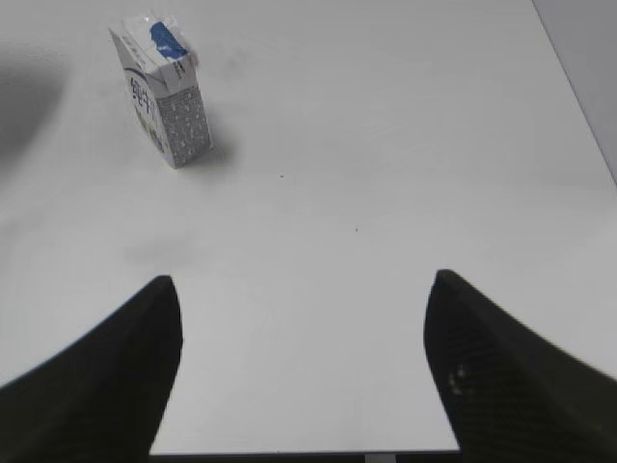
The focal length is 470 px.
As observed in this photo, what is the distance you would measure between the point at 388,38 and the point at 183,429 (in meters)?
0.41

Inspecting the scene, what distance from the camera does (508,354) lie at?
0.08 m

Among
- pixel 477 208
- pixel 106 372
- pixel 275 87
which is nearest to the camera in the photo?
pixel 106 372

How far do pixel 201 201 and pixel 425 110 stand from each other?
22.3 cm

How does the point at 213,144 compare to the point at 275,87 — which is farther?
the point at 275,87

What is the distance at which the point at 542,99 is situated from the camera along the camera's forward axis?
455 millimetres

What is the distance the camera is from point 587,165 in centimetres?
41.4

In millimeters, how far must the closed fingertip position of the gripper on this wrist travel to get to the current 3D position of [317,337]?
214

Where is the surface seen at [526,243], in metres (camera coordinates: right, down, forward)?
(0.169, 0.023, 0.371)

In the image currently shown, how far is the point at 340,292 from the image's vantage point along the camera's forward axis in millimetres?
345

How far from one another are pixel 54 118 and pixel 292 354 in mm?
306

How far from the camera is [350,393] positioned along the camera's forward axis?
0.31 metres

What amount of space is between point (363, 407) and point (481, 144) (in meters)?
0.25

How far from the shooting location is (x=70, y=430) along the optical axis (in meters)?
0.07

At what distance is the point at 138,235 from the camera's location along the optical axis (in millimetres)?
367

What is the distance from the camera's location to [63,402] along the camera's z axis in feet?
0.23

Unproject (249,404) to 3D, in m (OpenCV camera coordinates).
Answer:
(-0.039, 0.121, 0.302)

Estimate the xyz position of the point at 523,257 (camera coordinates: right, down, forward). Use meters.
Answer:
(0.163, 0.033, 0.365)

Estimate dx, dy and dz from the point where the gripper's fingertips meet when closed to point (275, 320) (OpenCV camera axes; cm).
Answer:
(-2.4, 5.0, 21.1)

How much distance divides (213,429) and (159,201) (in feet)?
0.59

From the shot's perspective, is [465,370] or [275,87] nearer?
[465,370]

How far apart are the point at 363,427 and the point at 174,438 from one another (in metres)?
0.12

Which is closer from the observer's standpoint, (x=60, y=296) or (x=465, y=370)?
(x=465, y=370)

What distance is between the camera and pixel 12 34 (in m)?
0.49

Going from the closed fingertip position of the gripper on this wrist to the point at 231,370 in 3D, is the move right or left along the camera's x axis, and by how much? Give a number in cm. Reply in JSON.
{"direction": "left", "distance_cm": 5.1}

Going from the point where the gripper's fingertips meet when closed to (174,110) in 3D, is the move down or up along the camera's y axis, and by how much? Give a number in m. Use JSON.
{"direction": "up", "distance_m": 0.102}

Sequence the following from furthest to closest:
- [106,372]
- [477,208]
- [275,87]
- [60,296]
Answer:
[275,87] > [477,208] > [60,296] > [106,372]
